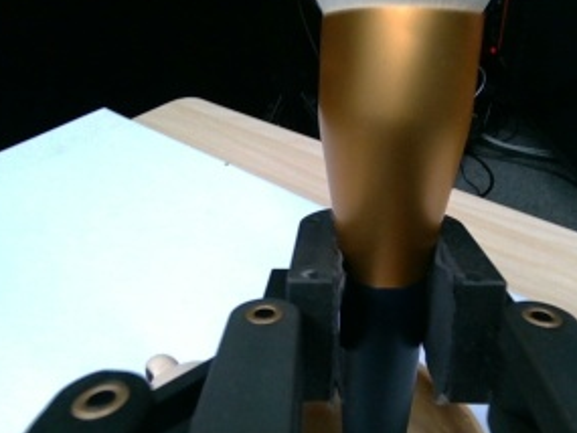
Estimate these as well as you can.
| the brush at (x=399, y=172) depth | 7 cm |
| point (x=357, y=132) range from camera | 7 cm |
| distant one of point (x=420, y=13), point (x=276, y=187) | Point (x=276, y=187) |
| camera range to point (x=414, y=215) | 7 cm |
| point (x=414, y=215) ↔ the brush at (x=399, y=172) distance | 1 cm |
